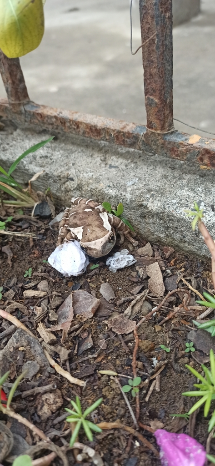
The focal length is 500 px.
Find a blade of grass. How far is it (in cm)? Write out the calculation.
Location: (27, 152)
Edges: (7, 174), (54, 136)
Size in the image = √((54 - 7)² + (174 - 136)²) = 60 px
Real size ≈ 5.7 cm
Distance = focal length · real size / size in the image = 500 · 5.7 / 60 = 47.5 cm
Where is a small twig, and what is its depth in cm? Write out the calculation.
Location: (135, 371)
Edges: (135, 328), (137, 420)
Size in the image = √((137 - 135)² + (420 - 328)²) = 92 px
Real size ≈ 6.6 cm
Distance = focal length · real size / size in the image = 500 · 6.6 / 92 = 35.9 cm
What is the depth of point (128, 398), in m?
0.346
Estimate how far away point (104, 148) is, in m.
0.481
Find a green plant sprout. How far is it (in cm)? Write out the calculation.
Location: (82, 419)
Edges: (72, 446), (78, 397)
Size in the image = √((78 - 72)² + (446 - 397)²) = 49 px
Real size ≈ 3.1 cm
Distance = focal length · real size / size in the image = 500 · 3.1 / 49 = 31.6 cm
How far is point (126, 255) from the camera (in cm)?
43.8
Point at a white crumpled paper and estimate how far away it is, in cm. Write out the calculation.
Location: (69, 259)
Edges: (51, 254), (87, 265)
Size in the image = √((87 - 51)² + (265 - 254)²) = 38 px
Real size ≈ 3.3 cm
Distance = focal length · real size / size in the image = 500 · 3.3 / 38 = 43.4 cm
